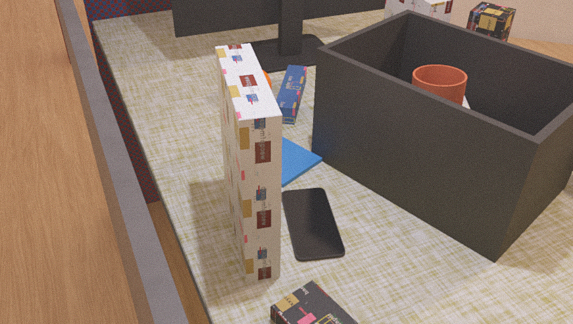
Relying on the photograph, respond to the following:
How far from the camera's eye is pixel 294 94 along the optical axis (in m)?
1.11

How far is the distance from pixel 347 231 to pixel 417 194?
128 millimetres

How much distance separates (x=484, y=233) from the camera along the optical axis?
78.2 cm

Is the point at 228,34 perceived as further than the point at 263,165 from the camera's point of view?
Yes

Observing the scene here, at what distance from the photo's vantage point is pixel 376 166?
0.89m

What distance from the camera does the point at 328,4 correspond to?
131.0 cm

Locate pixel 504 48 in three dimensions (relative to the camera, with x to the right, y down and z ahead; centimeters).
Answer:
(37.3, -19.4, 90.0)

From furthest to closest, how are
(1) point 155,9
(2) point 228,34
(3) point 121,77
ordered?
(1) point 155,9
(2) point 228,34
(3) point 121,77

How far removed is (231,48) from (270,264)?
0.31 m

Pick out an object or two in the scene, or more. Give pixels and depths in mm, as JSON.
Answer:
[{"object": "phone", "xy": [311, 225], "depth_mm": 840}, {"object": "monitor", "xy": [265, 14], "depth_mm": 1262}, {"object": "box", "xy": [251, 158], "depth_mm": 624}]

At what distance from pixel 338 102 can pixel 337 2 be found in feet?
1.72

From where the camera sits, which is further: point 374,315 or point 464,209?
point 464,209

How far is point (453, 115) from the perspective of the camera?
733mm

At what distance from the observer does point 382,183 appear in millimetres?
895

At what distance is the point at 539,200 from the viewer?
2.702 ft

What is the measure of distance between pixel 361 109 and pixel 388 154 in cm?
8.7

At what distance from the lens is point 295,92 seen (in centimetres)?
111.6

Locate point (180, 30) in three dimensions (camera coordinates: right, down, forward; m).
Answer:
(-0.243, -0.302, 1.208)
